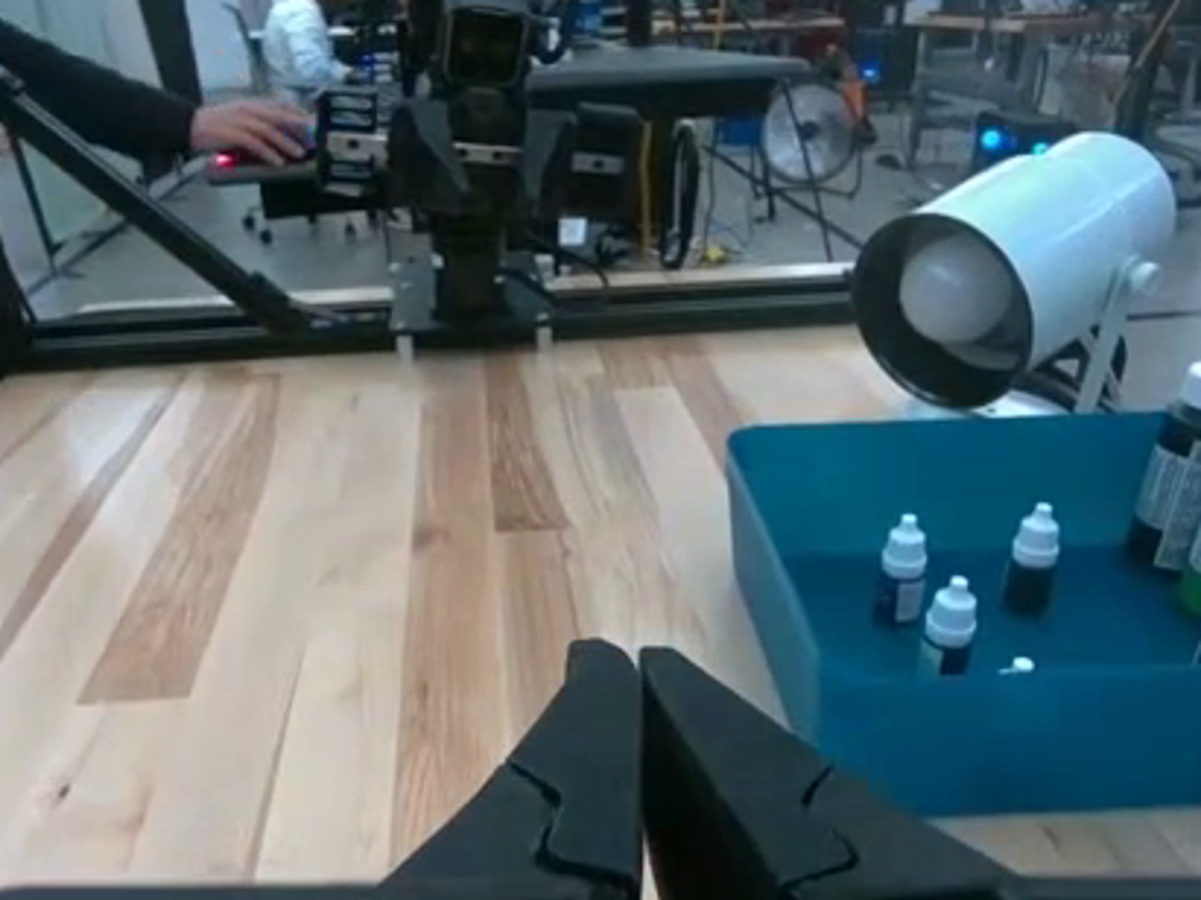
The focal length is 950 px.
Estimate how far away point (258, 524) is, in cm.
51.2
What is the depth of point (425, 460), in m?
0.573
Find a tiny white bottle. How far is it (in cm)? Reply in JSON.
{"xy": [901, 565], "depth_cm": 40.0}
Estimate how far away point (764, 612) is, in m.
0.383
